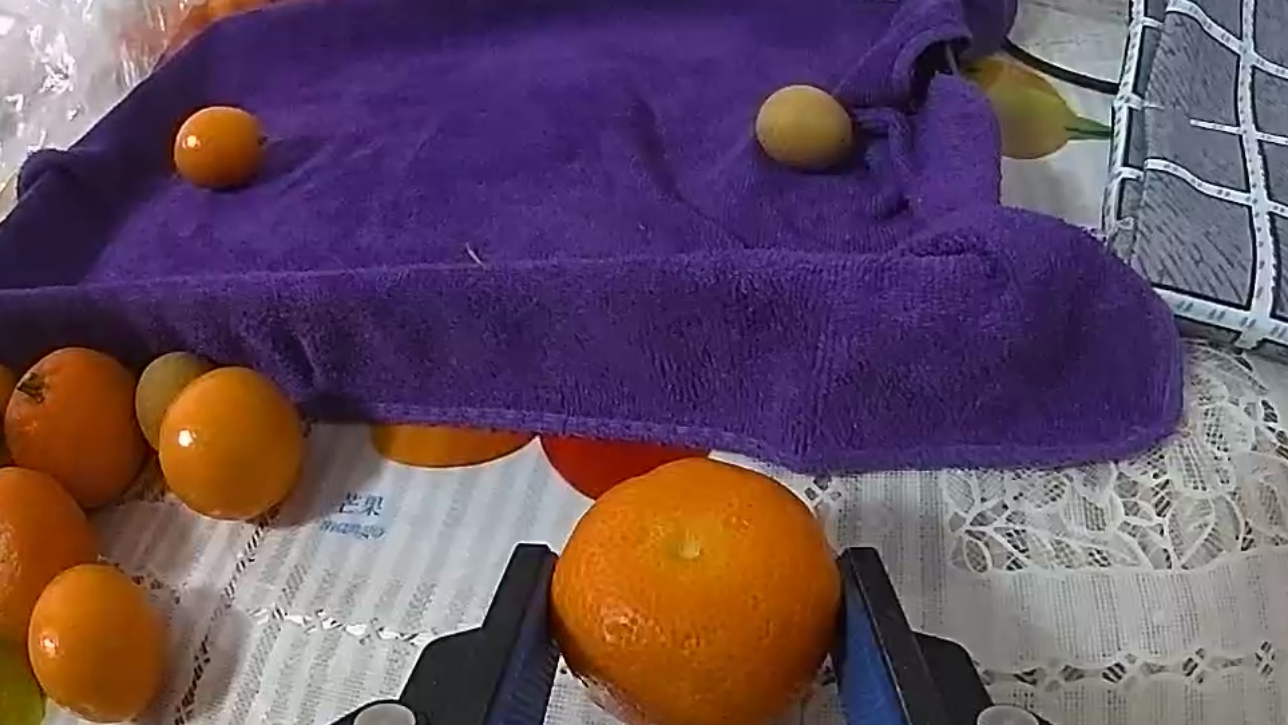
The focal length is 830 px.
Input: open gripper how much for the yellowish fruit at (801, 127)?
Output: The yellowish fruit at (801, 127) is approximately 3 cm in width.
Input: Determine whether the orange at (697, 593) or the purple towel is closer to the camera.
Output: From the camera's viewpoint, the closer of the orange at (697, 593) and the purple towel is the orange.
